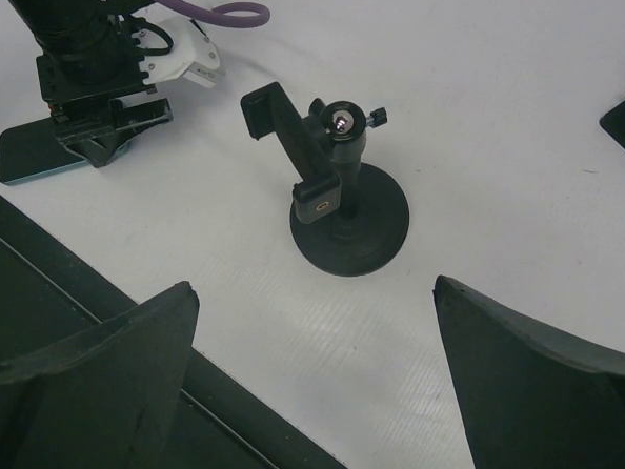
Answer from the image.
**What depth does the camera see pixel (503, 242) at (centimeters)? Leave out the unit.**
37.1

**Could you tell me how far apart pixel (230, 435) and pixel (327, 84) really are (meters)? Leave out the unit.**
0.355

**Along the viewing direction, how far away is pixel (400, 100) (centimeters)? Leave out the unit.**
42.4

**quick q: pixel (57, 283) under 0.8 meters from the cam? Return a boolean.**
true

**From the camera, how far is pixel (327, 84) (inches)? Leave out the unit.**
17.3

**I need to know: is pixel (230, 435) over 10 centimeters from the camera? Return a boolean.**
true

